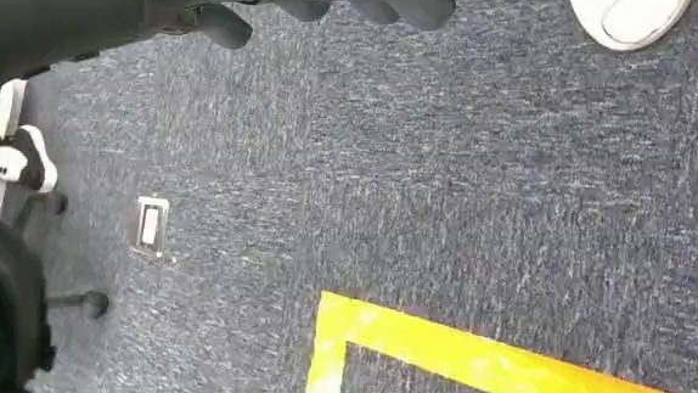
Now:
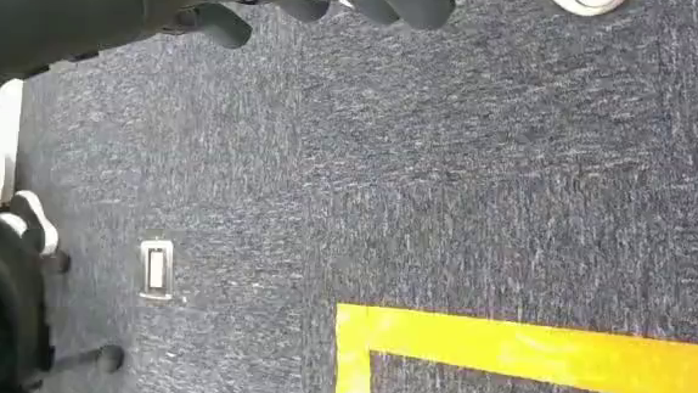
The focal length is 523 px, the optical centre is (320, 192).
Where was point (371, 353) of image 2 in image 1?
[348, 344]
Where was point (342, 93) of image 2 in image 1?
[357, 83]
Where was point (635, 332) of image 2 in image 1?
[605, 370]
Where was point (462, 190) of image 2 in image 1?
[461, 202]
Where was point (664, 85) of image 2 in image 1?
[679, 134]
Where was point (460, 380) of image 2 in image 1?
[429, 384]
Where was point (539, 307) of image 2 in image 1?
[517, 328]
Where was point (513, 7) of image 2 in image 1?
[543, 27]
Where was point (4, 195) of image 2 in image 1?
[8, 127]
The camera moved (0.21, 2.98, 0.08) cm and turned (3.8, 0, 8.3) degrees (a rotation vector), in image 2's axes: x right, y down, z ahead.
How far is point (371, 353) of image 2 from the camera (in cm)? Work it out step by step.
Match in image 1: (348, 344)
Lens distortion: small
With the camera's turn undone = (348, 344) rotated by (-3.8, 0, -8.3) degrees = (373, 376)
Shift in y = 376 - 353 = 23 px
Pixels from centre = 376 - 192 = 184 px
Depth = (focal length * move down - pixels from centre * move ahead) / shift = (523 * 2.98 - 184 * 0.08) / 23 = (1558.54 - 14.72) / 23 = 1543.82 / 23 = 67.1 cm
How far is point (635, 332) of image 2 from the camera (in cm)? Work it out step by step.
Match in image 1: (605, 370)
Lens distortion: small
With the camera's turn undone = (605, 370) rotated by (-3.8, 0, -8.3) degrees = (637, 365)
Shift in y = 365 - 332 = 33 px
Pixels from centre = 365 - 192 = 173 px
Depth = (focal length * move down - pixels from centre * move ahead) / shift = (523 * 2.98 - 173 * 0.08) / 33 = (1558.54 - 13.84) / 33 = 1544.7 / 33 = 46.8 cm
